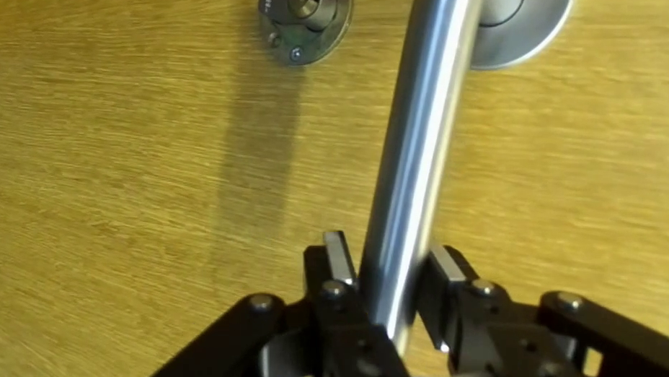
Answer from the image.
Depth check: is the spot at pixel column 517, row 11 in front of the spot at pixel column 175, row 115 from the camera's point of view? Yes or no? Answer: Yes.
Depth check: is the lock cylinder at pixel column 307, row 3 in front of the spot at pixel column 73, row 39 from the camera's point of view? Yes or no? Answer: Yes.
Depth check: is the round plate at pixel column 538, row 23 in front of the spot at pixel column 269, row 160 from the camera's point of view? Yes or no? Answer: Yes.
